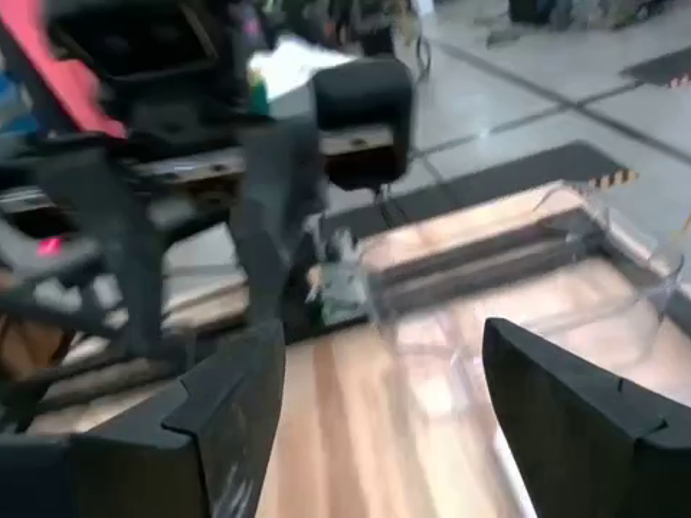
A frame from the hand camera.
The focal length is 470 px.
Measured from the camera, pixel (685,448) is 0.053 meters away.
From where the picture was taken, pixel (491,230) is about 0.619 meters away.
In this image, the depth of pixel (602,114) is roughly 2.807 meters.
